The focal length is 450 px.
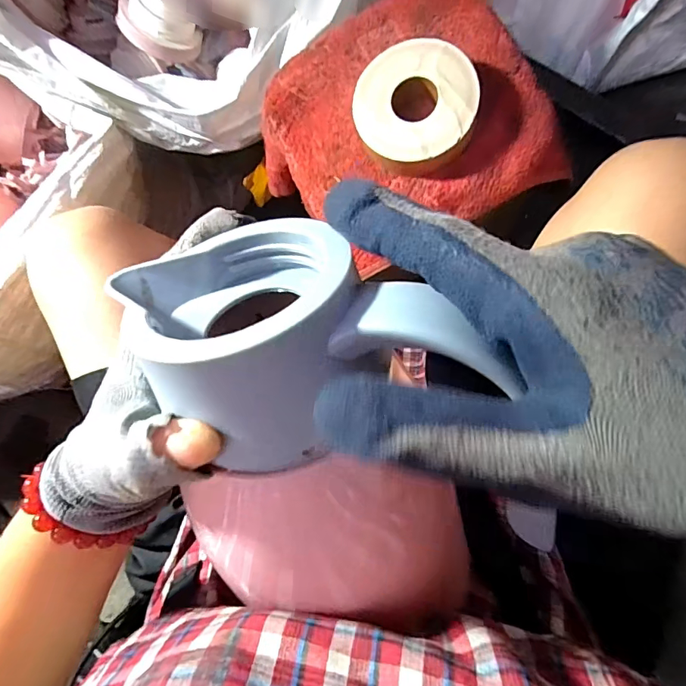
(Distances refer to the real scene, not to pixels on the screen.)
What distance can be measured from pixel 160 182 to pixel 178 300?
576 mm

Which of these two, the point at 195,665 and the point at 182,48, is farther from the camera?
the point at 182,48

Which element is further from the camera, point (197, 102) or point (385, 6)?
point (197, 102)

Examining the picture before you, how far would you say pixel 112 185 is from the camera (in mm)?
491

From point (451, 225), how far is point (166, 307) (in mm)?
126

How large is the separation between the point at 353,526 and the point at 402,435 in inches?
4.53

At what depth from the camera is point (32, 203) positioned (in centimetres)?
43.1

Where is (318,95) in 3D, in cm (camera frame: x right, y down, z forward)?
(-2.3, -22.6, 41.4)

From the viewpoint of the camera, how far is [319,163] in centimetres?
41.0

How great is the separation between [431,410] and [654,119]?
0.877 metres

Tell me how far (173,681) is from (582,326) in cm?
19.5

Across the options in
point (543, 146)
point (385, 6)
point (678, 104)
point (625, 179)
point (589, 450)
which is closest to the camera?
point (589, 450)

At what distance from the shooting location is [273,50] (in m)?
0.439

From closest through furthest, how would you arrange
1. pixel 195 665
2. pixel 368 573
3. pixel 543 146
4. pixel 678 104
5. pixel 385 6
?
pixel 195 665
pixel 368 573
pixel 543 146
pixel 385 6
pixel 678 104

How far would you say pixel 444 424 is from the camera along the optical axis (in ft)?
0.369

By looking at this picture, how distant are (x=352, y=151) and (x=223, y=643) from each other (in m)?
0.371

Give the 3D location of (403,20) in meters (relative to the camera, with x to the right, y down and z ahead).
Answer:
(0.054, -0.288, 0.403)

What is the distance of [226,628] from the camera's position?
19.9cm

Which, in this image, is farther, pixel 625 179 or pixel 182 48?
pixel 182 48

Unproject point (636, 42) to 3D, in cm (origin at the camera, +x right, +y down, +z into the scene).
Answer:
(40.5, -41.5, 62.3)

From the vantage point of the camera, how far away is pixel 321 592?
20.6 centimetres

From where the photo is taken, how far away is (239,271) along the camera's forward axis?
0.644 feet

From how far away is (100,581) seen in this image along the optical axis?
0.248 metres
